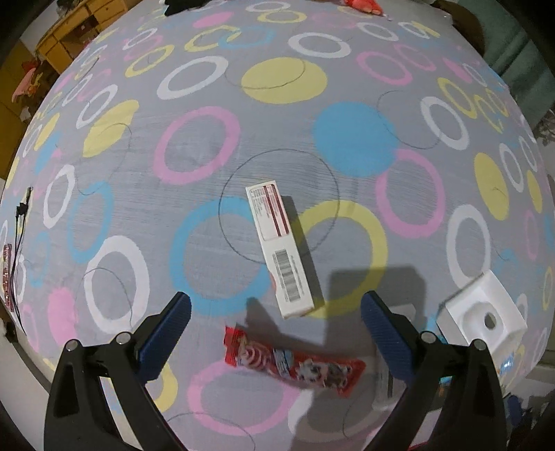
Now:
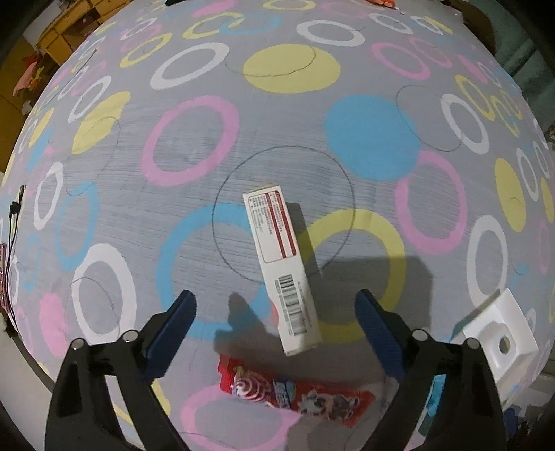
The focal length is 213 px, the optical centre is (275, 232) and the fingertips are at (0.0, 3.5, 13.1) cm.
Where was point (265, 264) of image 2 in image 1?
[264, 242]
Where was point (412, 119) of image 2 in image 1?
[392, 122]
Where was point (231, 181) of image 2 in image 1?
[234, 179]
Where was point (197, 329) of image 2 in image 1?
[205, 307]
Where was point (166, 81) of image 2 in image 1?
[172, 91]
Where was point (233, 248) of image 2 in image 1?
[237, 235]
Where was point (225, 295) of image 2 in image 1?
[231, 274]
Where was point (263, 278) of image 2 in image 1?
[263, 258]
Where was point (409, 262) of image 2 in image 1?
[390, 245]
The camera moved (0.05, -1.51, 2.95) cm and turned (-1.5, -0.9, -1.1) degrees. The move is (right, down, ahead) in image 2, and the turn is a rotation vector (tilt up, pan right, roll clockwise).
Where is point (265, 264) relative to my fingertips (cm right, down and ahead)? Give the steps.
In image 1: (264, 242)
Lens distortion: small
Without the rotation = (264, 242) rotated by (1.5, 0.9, 1.1) degrees = (267, 236)
Shift in y = 236 − 264 = -28 px
Pixels from centre = 236 − 232 = 4 px
Depth = (focal length × move down − pixels from centre × move ahead) ÷ shift = (213 × (-1.51) − 4 × 2.95) ÷ (-28) = (-321.63 − 11.8) ÷ (-28) = -333.43 ÷ (-28) = 11.9 cm
Right of the camera = (x − centre x) × depth ÷ focal length = (265 − 275) × 11.9 ÷ 213 = -0.6 cm
Down from the camera = (y − centre y) × depth ÷ focal length = (264 − 232) × 11.9 ÷ 213 = 1.8 cm
From the fingertips = (right, down, depth) − fingertips = (-0.6, 1.8, 11.9) − (0.0, 3.5, 13.1) = (-0.6, -1.7, -1.2) cm
Between the fingers? no
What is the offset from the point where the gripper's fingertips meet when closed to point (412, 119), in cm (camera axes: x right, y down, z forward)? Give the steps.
In image 1: (392, 122)
Lens distortion: too large to triangulate
Depth by eye ≈ 17.0 cm
Right of the camera ≈ 14.8 cm
Down from the camera ≈ -12.2 cm
From the fingertips = (right, down, depth) − fingertips = (14.8, -12.2, 17.0) − (0.0, 3.5, 13.1) = (14.8, -15.7, 3.9) cm
Between the fingers? no
